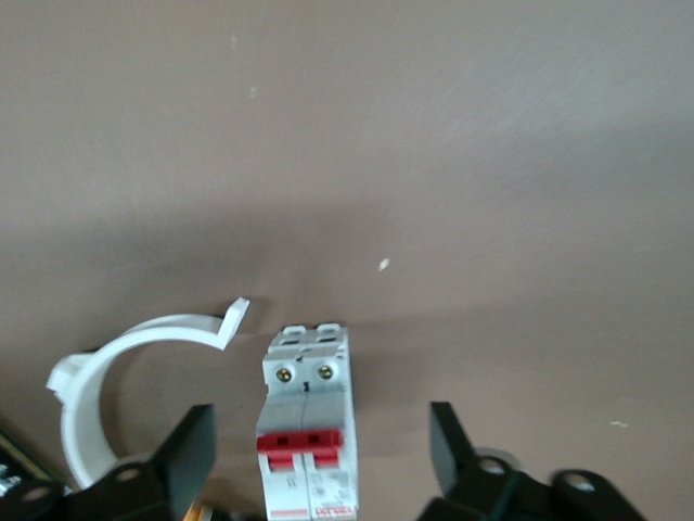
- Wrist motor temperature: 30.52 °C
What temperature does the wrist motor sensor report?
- The wrist motor sensor reports 30.52 °C.
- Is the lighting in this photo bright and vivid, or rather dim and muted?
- Rather dim and muted
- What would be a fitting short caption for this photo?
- Gripper approaching a circuit breaker and white clip
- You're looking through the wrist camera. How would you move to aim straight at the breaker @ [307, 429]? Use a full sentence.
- The planar move that aligns the end effector with the breaker @ [307, 429] is 0.5cm left and 0.2cm down.
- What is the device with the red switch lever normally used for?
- Switching or cutting off electrical circuits
